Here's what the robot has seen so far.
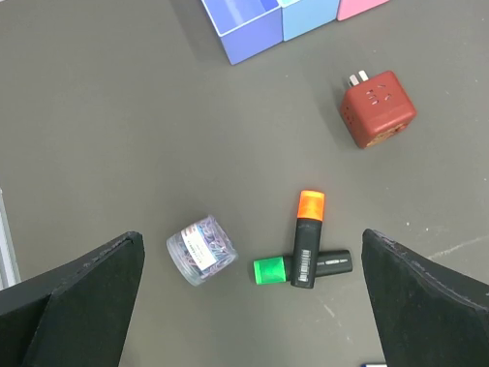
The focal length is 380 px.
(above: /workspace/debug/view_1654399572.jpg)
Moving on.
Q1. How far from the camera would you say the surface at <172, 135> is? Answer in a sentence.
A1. The depth is 46.6 cm.

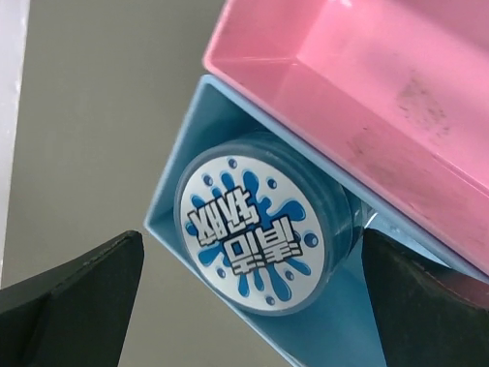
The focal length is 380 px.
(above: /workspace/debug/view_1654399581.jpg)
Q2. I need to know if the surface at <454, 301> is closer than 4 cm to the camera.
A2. no

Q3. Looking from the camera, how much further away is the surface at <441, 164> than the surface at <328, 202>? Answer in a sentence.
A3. The surface at <441, 164> is farther by 3.6 cm.

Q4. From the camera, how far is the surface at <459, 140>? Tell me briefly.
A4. Approximately 15.2 cm.

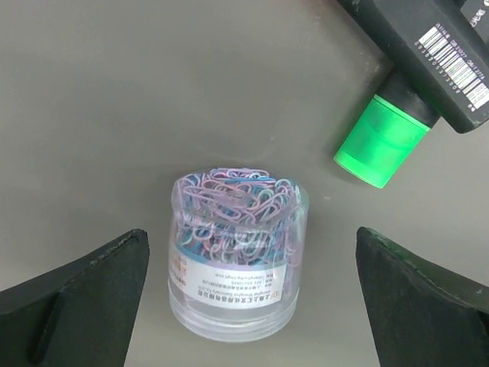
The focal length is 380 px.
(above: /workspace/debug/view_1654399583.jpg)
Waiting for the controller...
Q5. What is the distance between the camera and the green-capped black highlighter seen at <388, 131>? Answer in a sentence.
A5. Its depth is about 15.3 cm.

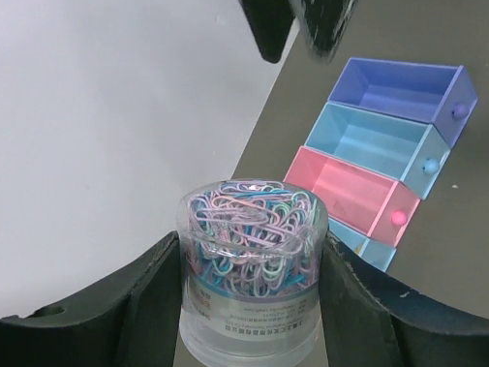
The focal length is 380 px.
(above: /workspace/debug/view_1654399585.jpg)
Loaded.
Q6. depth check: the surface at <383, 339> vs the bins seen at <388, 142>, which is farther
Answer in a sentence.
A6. That would be the bins seen at <388, 142>.

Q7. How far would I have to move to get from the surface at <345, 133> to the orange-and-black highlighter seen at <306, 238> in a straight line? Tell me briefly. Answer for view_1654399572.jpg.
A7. Around 13.6 cm, point to point.

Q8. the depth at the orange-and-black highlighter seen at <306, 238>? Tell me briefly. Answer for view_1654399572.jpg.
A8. Roughly 40.0 cm.

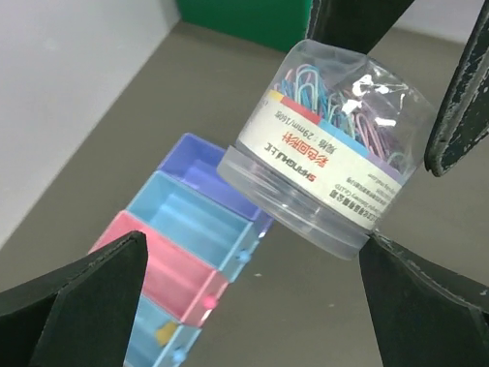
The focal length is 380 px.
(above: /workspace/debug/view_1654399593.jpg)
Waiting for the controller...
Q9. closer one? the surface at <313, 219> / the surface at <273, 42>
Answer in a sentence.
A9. The surface at <313, 219> is closer to the camera.

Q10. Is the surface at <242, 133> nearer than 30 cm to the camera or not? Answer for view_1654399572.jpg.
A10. no

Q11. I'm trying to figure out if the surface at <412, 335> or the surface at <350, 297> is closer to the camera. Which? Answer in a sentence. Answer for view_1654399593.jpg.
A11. The surface at <412, 335> is nearer the lens.

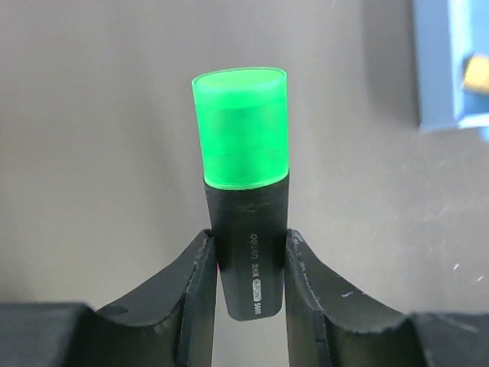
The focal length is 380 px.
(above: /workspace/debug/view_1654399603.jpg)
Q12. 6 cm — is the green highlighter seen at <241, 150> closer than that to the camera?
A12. no

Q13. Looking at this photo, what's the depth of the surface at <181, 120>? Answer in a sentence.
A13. The camera is 29.7 cm from the surface at <181, 120>.

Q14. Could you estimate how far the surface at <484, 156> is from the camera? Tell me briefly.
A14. Close to 28.4 cm.

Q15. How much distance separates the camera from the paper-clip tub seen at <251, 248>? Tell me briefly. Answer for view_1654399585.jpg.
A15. About 12.3 cm.

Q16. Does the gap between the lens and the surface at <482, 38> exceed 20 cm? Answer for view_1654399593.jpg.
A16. no

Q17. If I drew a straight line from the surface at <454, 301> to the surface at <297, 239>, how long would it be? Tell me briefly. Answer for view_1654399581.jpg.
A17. Just about 5.0 cm.

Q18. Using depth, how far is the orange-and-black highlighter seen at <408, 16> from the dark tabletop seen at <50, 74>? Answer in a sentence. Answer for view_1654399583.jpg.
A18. It's about 15.0 cm.

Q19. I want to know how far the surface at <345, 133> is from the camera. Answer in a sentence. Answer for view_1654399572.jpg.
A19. It's roughly 44.5 cm from the lens.

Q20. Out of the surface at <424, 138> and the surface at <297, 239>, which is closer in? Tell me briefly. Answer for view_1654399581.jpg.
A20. Should be the surface at <297, 239>.

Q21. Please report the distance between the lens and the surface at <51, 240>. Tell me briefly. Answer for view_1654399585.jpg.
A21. Estimated at 58.0 cm.

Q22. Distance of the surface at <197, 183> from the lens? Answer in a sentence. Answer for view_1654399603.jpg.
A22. Its depth is about 30.1 cm.

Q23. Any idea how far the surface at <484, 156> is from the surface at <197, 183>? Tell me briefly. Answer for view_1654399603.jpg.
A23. About 22.2 cm.

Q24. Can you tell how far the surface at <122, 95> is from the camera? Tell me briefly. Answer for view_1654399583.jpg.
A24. Depth: 17.3 cm.

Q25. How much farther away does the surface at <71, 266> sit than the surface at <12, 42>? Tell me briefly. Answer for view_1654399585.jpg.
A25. 12.7 cm farther.

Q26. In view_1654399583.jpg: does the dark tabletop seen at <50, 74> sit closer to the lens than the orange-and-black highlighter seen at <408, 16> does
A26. no

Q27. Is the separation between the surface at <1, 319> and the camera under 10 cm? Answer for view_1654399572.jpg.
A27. yes

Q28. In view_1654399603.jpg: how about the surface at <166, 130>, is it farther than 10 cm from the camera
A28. yes

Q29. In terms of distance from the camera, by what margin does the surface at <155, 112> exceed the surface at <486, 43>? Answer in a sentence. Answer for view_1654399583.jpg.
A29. That's about 3.7 cm.

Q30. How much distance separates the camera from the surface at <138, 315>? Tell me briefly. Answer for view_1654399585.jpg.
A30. Depth: 8.6 cm.

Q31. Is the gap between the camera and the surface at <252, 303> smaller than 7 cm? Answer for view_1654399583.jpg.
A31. no

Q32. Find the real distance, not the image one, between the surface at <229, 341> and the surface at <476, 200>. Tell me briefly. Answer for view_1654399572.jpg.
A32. ~31.5 cm

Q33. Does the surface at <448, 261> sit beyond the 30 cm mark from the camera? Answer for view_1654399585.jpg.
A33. yes

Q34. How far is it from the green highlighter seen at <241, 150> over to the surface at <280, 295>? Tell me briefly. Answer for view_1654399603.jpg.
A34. Looks like 6.8 cm.

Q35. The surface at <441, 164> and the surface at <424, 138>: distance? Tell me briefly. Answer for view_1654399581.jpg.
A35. approx 1.4 cm

